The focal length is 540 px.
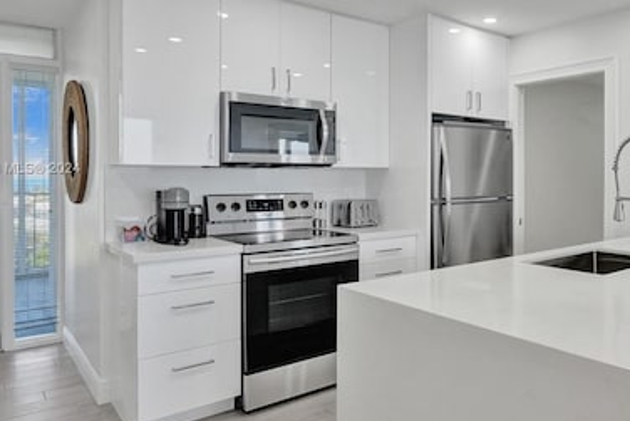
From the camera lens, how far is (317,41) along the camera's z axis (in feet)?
11.6

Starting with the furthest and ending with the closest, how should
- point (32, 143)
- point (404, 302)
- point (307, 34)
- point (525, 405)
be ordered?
point (32, 143) → point (307, 34) → point (404, 302) → point (525, 405)

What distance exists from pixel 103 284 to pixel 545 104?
3.93 m

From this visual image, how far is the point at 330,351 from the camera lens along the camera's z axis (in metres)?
3.33

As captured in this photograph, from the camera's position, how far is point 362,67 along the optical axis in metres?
3.74

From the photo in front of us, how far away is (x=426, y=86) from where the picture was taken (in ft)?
11.6

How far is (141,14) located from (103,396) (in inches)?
83.0

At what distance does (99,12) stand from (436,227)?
7.90 feet

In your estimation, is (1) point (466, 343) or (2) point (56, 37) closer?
(1) point (466, 343)

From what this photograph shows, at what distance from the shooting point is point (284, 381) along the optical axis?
124 inches

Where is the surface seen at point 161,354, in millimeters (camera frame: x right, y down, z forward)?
(-729, 698, 2865)

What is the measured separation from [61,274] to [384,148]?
2699 mm

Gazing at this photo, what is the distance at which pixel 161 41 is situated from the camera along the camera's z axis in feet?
9.82

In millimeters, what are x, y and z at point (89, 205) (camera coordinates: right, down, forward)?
(-1348, -45, 3566)

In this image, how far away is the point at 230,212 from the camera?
142 inches

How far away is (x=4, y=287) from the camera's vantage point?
4.39 meters

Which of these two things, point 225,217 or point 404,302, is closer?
point 404,302

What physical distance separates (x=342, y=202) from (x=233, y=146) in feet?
3.33

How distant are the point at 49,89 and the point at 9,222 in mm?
1024

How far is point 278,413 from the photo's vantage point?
3059mm

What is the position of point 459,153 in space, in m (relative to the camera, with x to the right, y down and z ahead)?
(1.03, -0.40, 3.67)

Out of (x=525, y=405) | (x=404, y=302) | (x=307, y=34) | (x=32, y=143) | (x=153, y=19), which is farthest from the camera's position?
(x=32, y=143)
